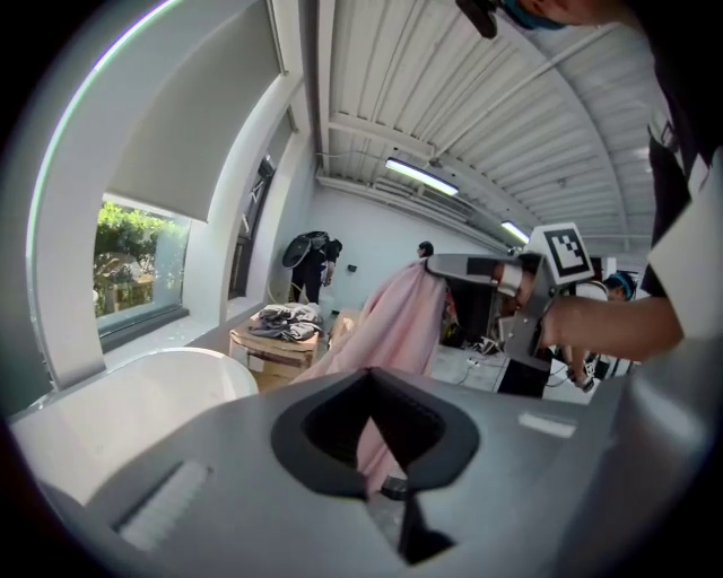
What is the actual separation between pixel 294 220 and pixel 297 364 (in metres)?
2.03

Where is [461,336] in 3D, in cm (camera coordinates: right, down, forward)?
(184.5, 92.9, 298.7)

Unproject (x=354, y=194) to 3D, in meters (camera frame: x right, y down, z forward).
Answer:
(-0.234, -1.828, 3.022)

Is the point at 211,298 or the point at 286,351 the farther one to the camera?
the point at 211,298

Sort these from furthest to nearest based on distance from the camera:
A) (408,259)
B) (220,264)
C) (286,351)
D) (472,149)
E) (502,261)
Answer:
(408,259)
(472,149)
(220,264)
(286,351)
(502,261)

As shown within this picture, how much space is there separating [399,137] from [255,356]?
257.4 cm

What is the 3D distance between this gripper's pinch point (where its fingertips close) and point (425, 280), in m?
0.12

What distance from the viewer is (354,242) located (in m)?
3.20

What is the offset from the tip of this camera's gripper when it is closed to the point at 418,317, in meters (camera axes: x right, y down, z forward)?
(0.048, -0.023, 0.067)

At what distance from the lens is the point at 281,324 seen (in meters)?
0.94

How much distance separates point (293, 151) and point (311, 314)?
185.9 cm

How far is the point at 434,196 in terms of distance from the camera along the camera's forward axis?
8.796 feet

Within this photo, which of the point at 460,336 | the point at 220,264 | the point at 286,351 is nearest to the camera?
the point at 286,351

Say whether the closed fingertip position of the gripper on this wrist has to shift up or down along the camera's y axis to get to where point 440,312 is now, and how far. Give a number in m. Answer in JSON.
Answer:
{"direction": "up", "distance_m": 0.028}

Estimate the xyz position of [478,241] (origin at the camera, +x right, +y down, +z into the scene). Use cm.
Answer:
(271.6, -117.4, 360.9)

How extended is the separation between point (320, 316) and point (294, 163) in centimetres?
173.8

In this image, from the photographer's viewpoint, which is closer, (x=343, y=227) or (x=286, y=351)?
(x=286, y=351)

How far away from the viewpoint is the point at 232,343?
2.427 feet

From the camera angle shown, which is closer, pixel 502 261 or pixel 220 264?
pixel 502 261

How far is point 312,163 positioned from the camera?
209.9cm

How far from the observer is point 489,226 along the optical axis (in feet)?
10.44

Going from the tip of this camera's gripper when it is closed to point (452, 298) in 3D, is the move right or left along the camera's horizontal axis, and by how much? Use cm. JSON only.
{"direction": "right", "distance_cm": 10.4}

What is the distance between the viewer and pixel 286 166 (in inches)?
61.55

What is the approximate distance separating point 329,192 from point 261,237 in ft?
6.23

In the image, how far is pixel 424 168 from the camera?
2.01 m

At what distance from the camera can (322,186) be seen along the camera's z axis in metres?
2.91

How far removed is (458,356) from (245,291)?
3202mm
